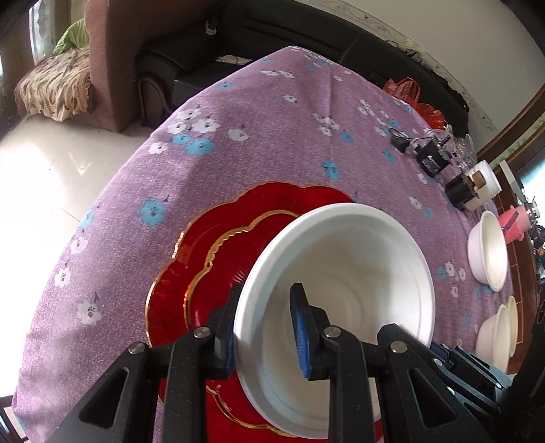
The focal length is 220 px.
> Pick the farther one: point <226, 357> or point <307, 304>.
point <307, 304>
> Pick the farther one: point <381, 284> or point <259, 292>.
point <381, 284>
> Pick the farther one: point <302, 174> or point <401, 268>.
point <302, 174>
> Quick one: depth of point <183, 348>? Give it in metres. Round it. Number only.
0.06
